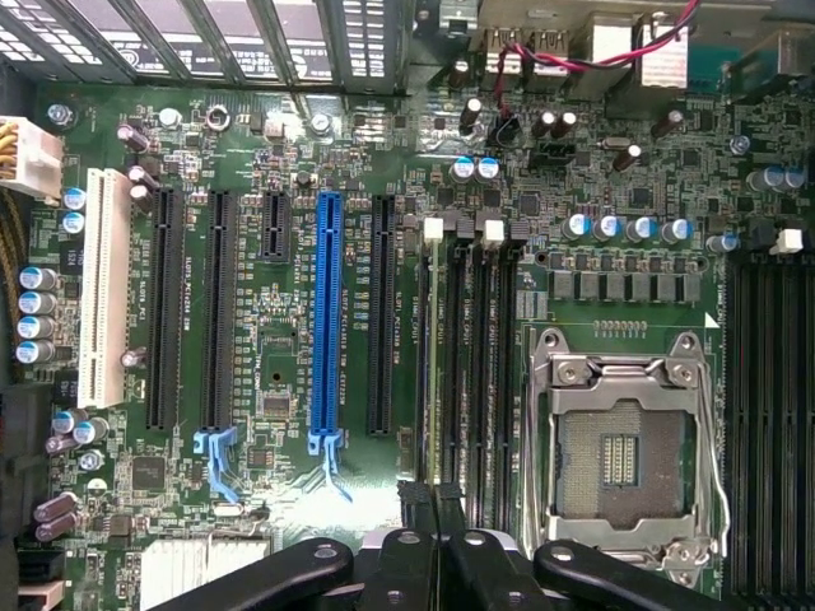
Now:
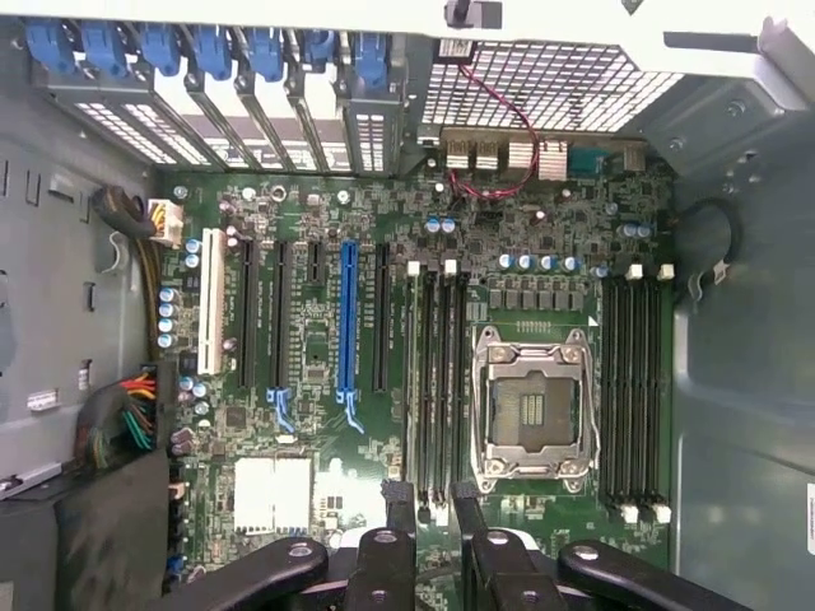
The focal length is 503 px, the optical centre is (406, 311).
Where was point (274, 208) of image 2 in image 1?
[211, 140]
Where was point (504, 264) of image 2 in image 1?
[577, 229]
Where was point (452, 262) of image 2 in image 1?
[497, 225]
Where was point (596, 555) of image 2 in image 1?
on the gripper
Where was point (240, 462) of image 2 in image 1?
[152, 548]
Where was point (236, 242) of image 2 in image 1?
[145, 192]
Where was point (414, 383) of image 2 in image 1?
[433, 419]
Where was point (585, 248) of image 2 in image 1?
[698, 207]
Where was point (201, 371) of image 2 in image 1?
[84, 401]
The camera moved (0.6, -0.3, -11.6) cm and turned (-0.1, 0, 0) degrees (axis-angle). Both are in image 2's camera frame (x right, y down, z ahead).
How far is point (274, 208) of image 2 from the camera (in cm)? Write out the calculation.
Match in image 1: (211, 140)
Lens distortion: small
Corrected for the turn = (211, 140) rotated by (0.1, 0, 0) degrees = (211, 139)
Disparity in y = 139 - 208 = -69 px
Pixels from centre = 139 - 311 = -172 px
Depth = (focal length * move down - pixels from centre * move ahead) / disparity = (503 * (-0.3) - (-172) * (-11.6)) / (-69) = (-150.9 - 1995.2) / (-69) = -2146.1 / (-69) = 31.1 cm
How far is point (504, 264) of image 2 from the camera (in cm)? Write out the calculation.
Match in image 1: (577, 229)
Lens distortion: small
Corrected for the turn = (577, 229) rotated by (0.1, 0, 0) degrees = (577, 228)
Disparity in x = 577 - 504 = 73 px
Pixels from centre = 577 - 406 = 171 px
Depth = (focal length * move right - pixels from centre * move ahead) / disparity = (503 * 0.6 - 171 * (-11.6)) / 73 = (301.8 - (-1983.6)) / 73 = 2285.4 / 73 = 31.3 cm
